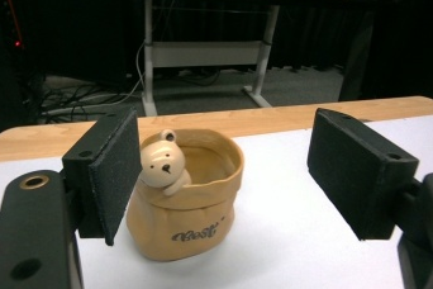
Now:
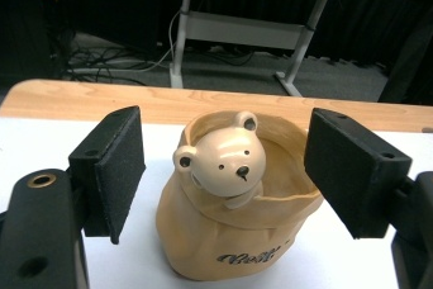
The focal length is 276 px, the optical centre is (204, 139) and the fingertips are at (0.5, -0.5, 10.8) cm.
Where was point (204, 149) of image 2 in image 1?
[141, 158]
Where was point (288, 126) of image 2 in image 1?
[215, 135]
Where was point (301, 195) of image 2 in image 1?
[219, 180]
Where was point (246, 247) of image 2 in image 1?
[189, 225]
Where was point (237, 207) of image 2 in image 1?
[172, 193]
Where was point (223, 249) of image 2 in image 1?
[173, 229]
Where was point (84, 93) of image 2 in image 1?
[59, 132]
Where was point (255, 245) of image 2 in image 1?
[196, 222]
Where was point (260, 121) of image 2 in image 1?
[193, 134]
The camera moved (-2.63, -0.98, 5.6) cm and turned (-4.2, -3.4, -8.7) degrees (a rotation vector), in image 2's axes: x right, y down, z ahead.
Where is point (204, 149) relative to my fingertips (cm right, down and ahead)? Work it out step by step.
In image 1: (141, 158)
Lens distortion: small
Without the rotation = (141, 158) rotated by (4.2, 3.4, 8.7) degrees = (157, 129)
Shift in x = 157 - 204 = -47 px
Pixels from centre = 157 - 204 = -47 px
Depth = (focal length * move right - pixels from centre * move ahead) / shift = (276 * (-2.63) - (-47) * 5.6) / (-47) = (-725.88 - (-263.2)) / (-47) = -462.68 / (-47) = 9.8 cm
Right of the camera = (x - centre x) * depth / focal length = (204 - 204) * 9.8 / 276 = 0.0 cm
Down from the camera = (y - centre y) * depth / focal length = (149 - 139) * 9.8 / 276 = 0.4 cm
From the fingertips = (right, down, depth) - fingertips = (0.0, 0.4, 9.8) - (0.5, -0.5, 10.8) = (-0.5, 0.9, -1.0) cm
Would closing now pinch that exact spot? yes
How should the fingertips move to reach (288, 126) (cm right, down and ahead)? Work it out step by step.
In image 1: (215, 135)
Lens distortion: small
Without the rotation = (215, 135) rotated by (4.2, 3.4, 8.7) degrees = (233, 118)
Shift in x = 233 - 288 = -55 px
Pixels from centre = 233 - 204 = 29 px
Depth = (focal length * move right - pixels from centre * move ahead) / shift = (276 * (-2.63) - 29 * 5.6) / (-55) = (-725.88 - 162.4) / (-55) = -888.28 / (-55) = 16.2 cm
Right of the camera = (x - centre x) * depth / focal length = (288 - 204) * 16.2 / 276 = 4.9 cm
Down from the camera = (y - centre y) * depth / focal length = (126 - 139) * 16.2 / 276 = -0.8 cm
From the fingertips = (right, down, depth) - fingertips = (4.9, -0.8, 16.2) - (0.5, -0.5, 10.8) = (4.4, -0.3, 5.4) cm
Would closing now pinch that exact spot? no
